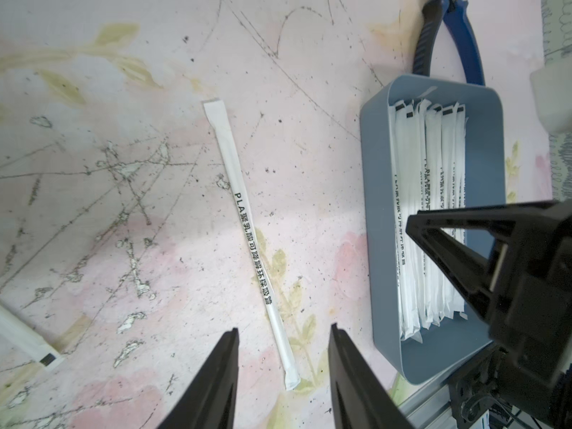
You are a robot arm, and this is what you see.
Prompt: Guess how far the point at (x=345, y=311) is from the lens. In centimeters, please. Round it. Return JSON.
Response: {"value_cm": 24}

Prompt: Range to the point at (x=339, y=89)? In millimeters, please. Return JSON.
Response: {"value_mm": 231}

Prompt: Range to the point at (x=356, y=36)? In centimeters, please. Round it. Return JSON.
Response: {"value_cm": 24}

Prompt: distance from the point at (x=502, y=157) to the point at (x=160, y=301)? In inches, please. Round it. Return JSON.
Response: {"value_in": 15}

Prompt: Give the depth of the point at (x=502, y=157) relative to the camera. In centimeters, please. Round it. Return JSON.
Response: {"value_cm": 28}

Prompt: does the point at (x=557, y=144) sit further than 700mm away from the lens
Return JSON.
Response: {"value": false}

